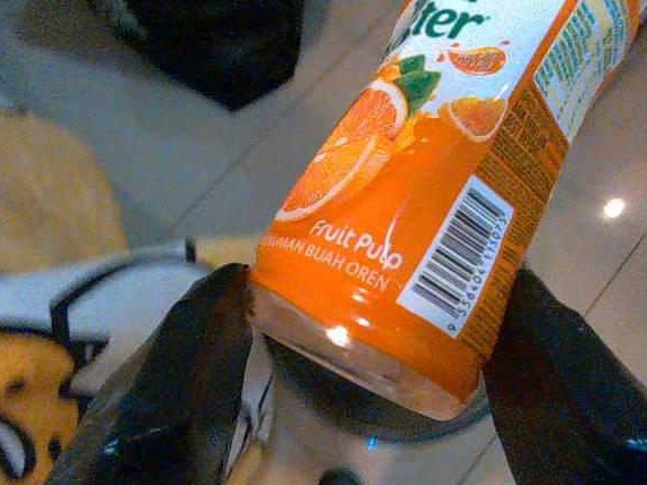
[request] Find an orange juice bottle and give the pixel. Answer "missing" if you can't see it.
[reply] column 471, row 166
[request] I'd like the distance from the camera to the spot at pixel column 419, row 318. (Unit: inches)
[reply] 2.9
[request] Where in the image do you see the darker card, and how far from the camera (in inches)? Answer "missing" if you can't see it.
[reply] missing
